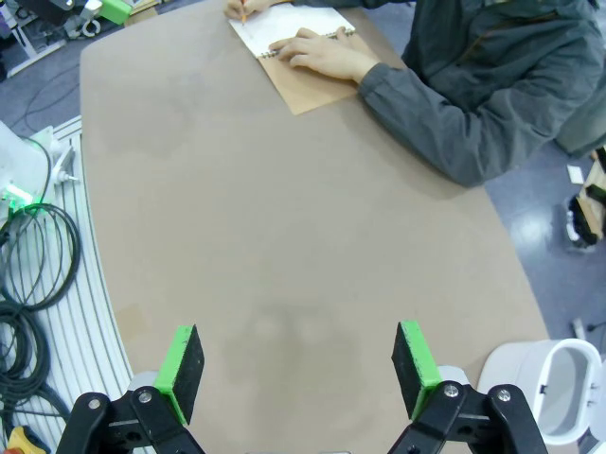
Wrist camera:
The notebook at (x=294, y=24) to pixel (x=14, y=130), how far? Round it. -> About 190 centimeters.
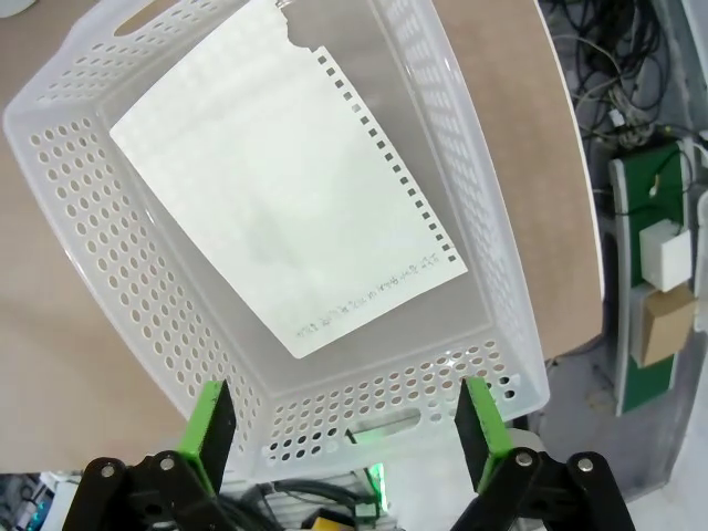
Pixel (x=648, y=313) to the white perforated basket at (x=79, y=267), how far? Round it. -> About 126 centimeters.
